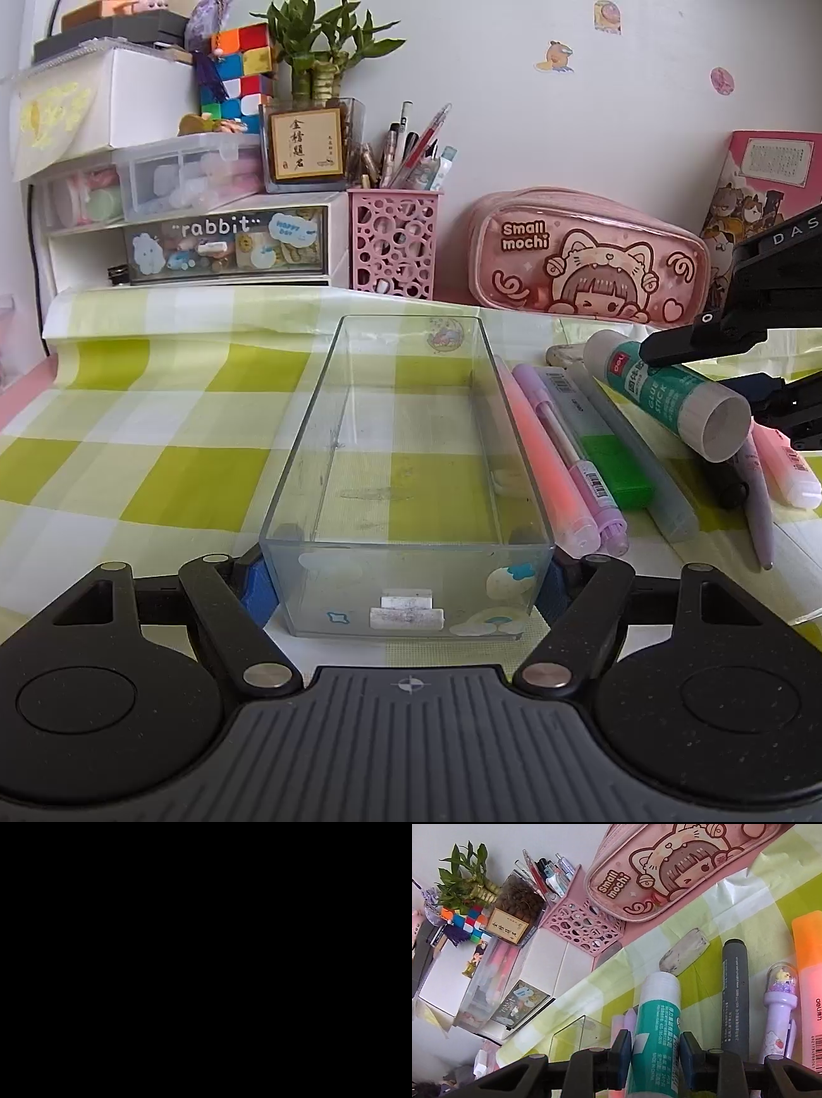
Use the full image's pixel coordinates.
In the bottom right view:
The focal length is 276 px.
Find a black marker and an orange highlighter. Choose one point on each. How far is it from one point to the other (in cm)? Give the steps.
Black marker: at (734, 998), depth ≈ 16.1 cm
Orange highlighter: at (821, 990), depth ≈ 12.5 cm
Difference across the image ≈ 4.0 cm
Depth difference = 16.1 − 12.5 = 3.6 cm
Straight-line distance = √(difference across the image² + depth difference²) = √(4.0² + 3.6²) = 5.4 cm
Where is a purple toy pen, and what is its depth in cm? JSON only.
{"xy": [780, 1009], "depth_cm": 13.9}
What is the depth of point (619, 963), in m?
0.30
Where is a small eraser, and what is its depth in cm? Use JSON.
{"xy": [685, 952], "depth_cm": 23.6}
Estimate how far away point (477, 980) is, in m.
0.32
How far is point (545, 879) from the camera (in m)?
0.31
